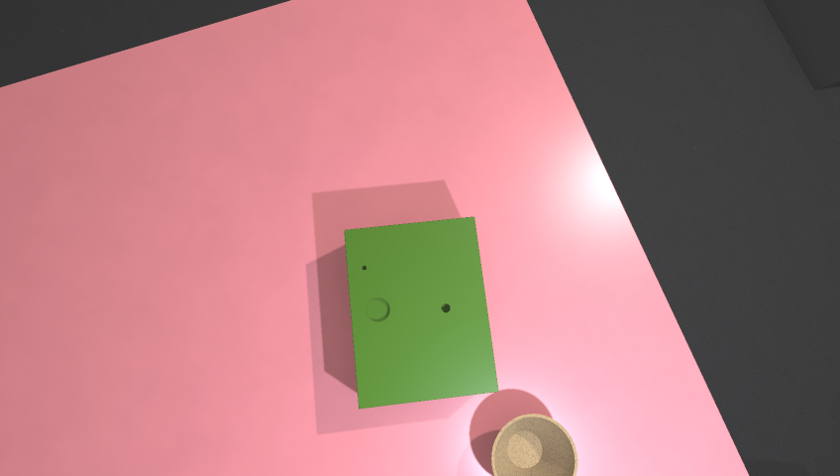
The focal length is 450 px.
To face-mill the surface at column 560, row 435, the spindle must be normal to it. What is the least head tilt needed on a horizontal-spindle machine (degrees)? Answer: 27
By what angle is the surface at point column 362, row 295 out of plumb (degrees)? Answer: 90
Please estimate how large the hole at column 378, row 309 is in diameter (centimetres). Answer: 2.9
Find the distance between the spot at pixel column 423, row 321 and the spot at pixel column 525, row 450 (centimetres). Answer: 22.7
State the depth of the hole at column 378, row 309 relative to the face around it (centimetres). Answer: 0.5
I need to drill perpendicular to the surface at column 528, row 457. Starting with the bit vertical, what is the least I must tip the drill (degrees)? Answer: 0
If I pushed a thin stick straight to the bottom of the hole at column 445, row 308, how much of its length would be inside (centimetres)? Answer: 1.0
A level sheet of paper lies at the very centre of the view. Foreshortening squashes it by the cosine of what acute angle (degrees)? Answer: 11
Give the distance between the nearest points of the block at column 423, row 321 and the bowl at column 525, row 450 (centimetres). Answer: 4.2
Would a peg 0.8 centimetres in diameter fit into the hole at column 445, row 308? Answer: Yes.
